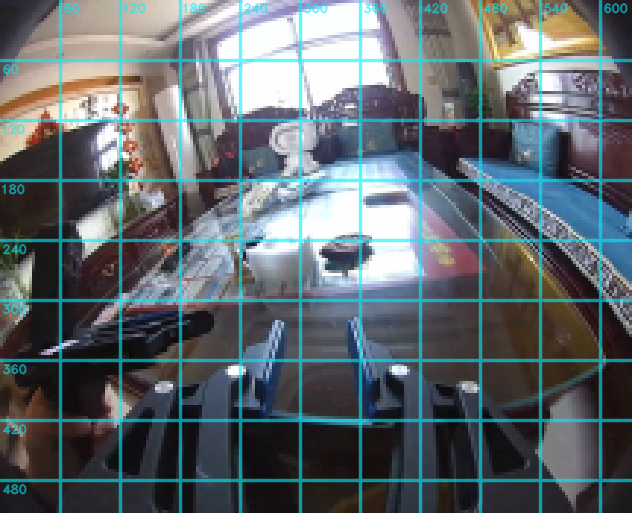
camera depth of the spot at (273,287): 0.4 m.
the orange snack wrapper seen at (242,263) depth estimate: 0.4 m.
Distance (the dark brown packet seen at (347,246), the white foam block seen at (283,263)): 0.1 m.
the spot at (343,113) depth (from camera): 2.0 m.
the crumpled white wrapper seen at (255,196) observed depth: 0.7 m.
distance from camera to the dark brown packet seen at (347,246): 0.4 m.
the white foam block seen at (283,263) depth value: 0.3 m.
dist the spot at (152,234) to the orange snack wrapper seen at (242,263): 1.7 m.
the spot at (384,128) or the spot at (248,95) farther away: The spot at (248,95).
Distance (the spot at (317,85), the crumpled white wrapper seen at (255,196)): 2.1 m.
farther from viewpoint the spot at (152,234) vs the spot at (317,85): The spot at (317,85).
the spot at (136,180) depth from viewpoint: 1.9 m.
